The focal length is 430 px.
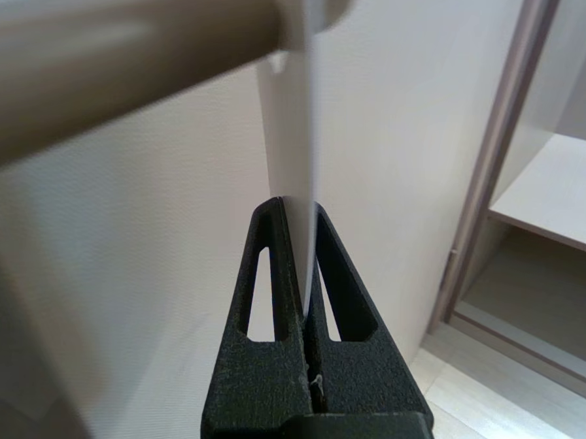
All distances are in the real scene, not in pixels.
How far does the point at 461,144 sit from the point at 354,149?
15.85 inches

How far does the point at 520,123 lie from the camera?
87.7cm

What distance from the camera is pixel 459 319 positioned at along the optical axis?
118.2 cm

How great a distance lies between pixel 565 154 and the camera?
1119 millimetres

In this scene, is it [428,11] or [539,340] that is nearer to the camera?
[428,11]

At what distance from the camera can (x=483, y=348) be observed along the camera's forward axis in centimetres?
112.8

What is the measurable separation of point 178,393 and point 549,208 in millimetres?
953

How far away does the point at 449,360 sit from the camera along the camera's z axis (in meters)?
1.11

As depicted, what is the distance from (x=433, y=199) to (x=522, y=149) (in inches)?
16.72

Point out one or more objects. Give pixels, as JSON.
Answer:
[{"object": "sign", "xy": [295, 152]}, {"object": "handle", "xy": [46, 93]}]

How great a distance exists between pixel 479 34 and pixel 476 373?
32.09 inches

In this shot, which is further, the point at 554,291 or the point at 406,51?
the point at 554,291

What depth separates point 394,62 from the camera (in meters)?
0.39

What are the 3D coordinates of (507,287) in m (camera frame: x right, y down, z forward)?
(0.585, 0.187, 1.230)

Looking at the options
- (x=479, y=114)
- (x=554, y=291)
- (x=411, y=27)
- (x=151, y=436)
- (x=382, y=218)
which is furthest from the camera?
(x=554, y=291)

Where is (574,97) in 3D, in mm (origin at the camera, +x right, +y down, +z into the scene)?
(694, -303, 1136)

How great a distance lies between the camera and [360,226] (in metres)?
0.46

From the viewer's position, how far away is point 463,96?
62.3 centimetres
